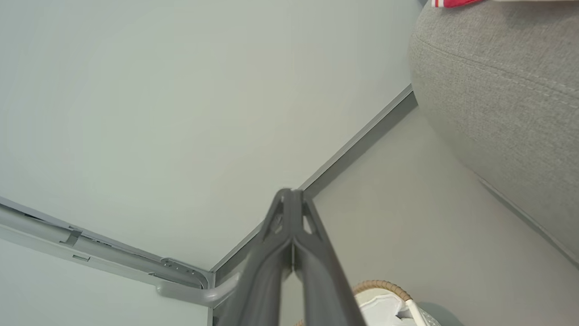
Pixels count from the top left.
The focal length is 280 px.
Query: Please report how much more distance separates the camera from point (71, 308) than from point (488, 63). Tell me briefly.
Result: Around 327mm, I think.
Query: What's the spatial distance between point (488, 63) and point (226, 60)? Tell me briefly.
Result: ~458mm
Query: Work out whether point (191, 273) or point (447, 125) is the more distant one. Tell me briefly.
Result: The farther one is point (191, 273).
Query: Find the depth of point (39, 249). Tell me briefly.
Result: I'd estimate 588mm.
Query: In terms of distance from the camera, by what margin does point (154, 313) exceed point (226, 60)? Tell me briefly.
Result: 111mm behind.
